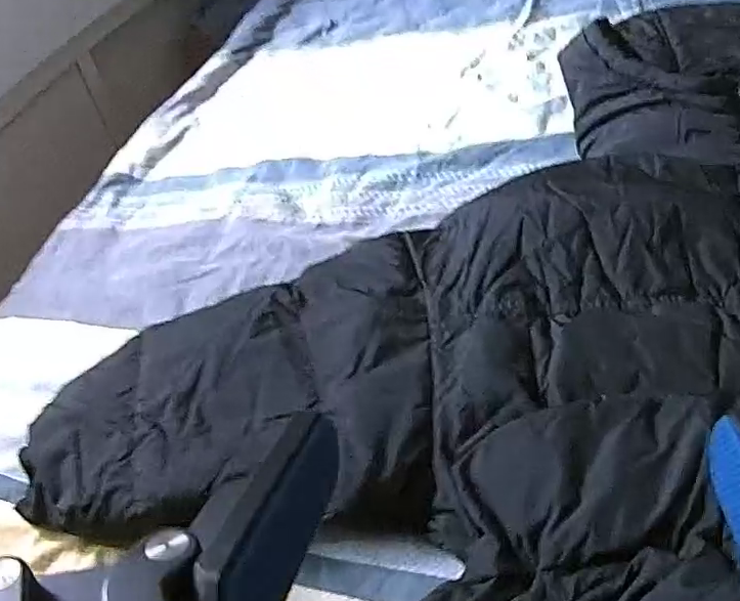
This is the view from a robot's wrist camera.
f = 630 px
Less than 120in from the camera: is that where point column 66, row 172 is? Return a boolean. true
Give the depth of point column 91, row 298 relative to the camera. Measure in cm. 61.5cm
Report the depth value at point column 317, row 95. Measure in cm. 79.4cm
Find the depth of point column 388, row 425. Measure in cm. 35.6cm
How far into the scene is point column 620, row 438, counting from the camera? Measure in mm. 289mm
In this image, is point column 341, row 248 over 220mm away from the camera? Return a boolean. true
